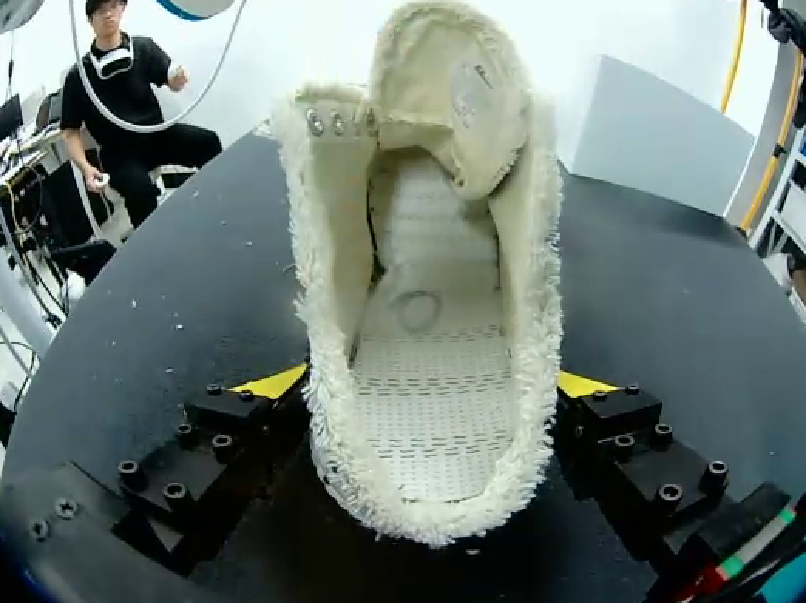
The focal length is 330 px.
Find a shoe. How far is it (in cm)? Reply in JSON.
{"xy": [426, 279], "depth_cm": 15.3}
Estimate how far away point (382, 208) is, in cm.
15.8
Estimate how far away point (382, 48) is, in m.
0.117
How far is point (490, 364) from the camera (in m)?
0.122
